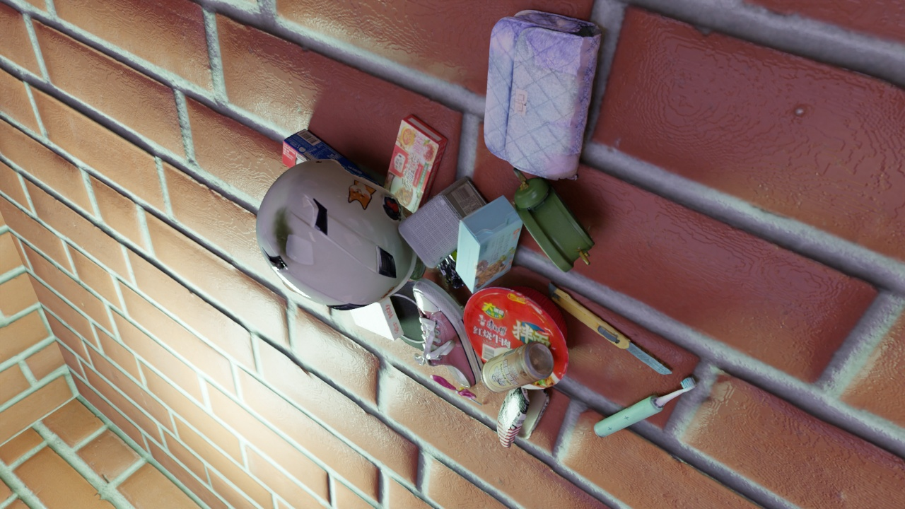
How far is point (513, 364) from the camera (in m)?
0.978
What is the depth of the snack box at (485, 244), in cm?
95.1
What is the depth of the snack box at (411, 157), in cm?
103.9
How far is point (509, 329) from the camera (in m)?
1.018
